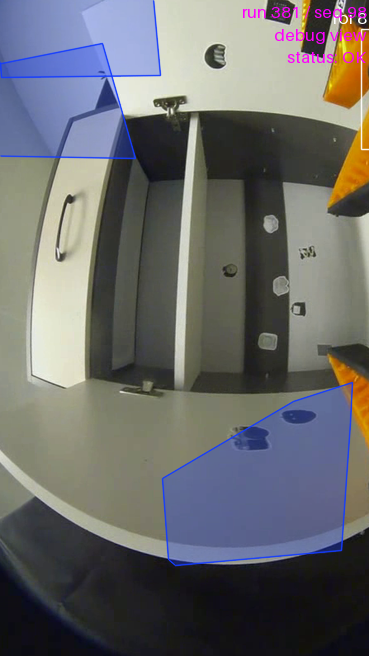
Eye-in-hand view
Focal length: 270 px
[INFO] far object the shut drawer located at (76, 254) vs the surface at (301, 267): The surface at (301, 267).
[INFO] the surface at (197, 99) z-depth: 281 mm.
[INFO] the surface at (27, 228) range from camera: 1513 mm.
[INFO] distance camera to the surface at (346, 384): 107 mm.
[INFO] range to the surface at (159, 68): 224 mm.
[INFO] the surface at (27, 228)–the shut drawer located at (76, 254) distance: 1726 mm.
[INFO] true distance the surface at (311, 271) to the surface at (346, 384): 466 mm.
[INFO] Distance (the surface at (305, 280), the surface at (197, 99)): 425 mm.
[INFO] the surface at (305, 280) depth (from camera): 494 mm.
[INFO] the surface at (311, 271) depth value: 492 mm.
